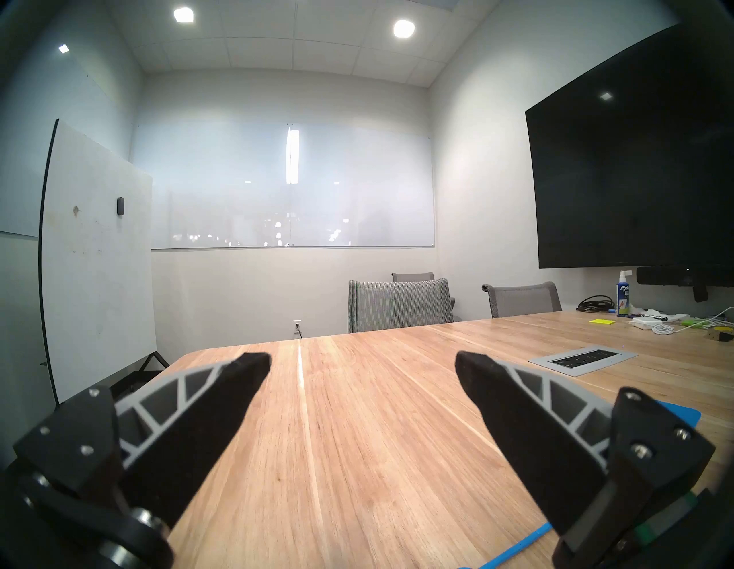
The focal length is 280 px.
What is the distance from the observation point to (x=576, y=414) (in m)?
0.064

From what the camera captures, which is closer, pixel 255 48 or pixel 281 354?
pixel 281 354

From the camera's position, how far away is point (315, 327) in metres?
2.659

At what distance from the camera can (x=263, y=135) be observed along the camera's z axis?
99.03 inches

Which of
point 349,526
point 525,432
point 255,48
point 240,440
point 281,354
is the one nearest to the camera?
point 525,432

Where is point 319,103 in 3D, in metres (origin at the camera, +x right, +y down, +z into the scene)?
(-0.450, -1.785, 2.635)

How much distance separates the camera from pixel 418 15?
189.7cm

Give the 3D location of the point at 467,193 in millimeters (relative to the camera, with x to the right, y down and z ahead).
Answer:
(886, -767, 2357)

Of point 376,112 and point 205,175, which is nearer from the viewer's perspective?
point 205,175

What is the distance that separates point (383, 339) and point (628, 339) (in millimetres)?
691

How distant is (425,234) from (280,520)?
2896 millimetres

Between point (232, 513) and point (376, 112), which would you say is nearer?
point (232, 513)

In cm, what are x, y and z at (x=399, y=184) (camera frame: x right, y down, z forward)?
(36.2, -100.5, 284.5)

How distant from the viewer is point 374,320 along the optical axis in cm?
119.5

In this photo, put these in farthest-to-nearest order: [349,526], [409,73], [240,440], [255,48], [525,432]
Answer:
[409,73]
[255,48]
[240,440]
[349,526]
[525,432]

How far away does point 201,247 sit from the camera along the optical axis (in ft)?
7.905

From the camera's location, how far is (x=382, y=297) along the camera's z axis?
1228 mm

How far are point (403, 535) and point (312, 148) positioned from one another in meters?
2.916

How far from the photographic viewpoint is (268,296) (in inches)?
100.68

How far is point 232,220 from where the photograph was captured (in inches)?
97.26

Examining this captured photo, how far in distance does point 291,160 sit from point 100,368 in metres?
2.256

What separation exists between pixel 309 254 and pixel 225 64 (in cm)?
205.2

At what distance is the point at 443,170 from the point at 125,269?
2859mm
